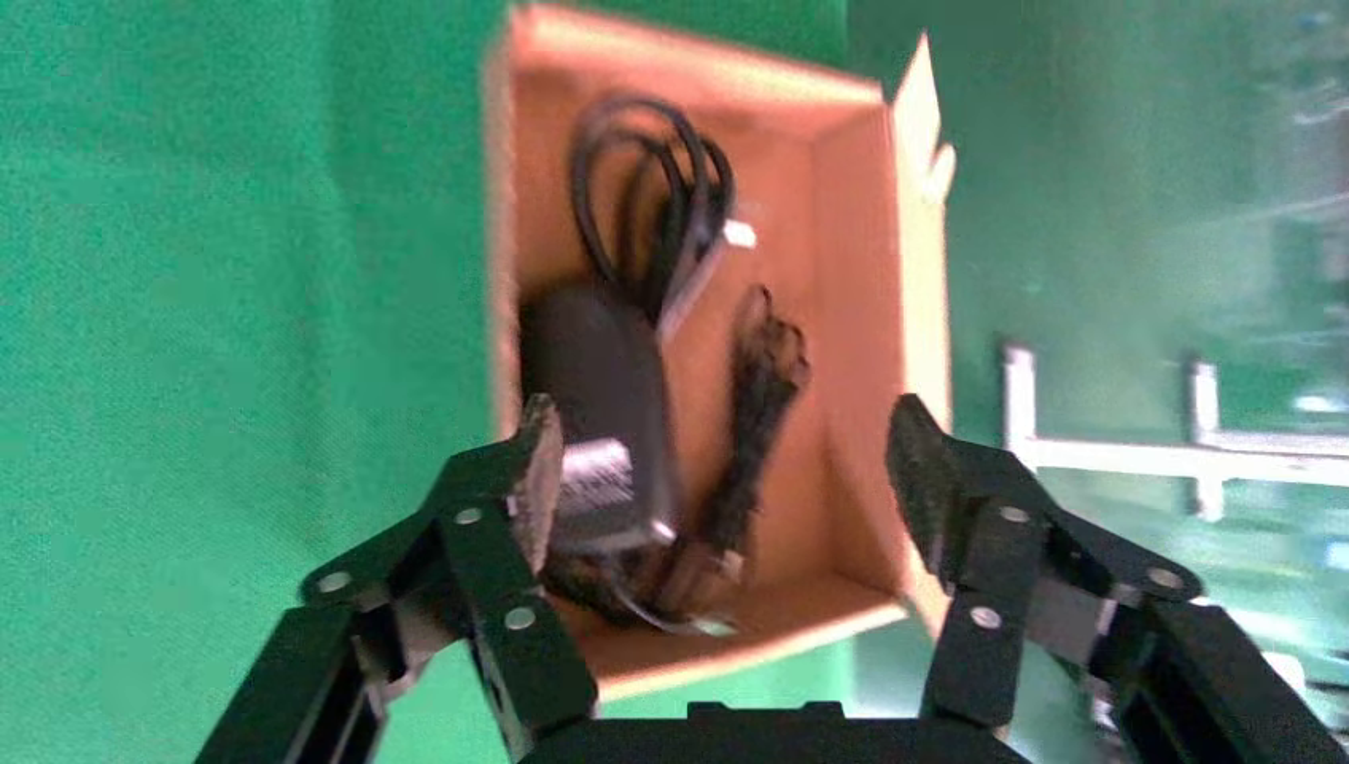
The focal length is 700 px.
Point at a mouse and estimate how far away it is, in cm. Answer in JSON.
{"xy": [592, 365], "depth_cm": 27.4}
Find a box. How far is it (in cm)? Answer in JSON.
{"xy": [845, 171], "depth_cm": 35.6}
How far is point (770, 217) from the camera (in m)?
0.354
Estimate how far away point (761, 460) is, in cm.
33.9
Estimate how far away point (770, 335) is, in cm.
35.0
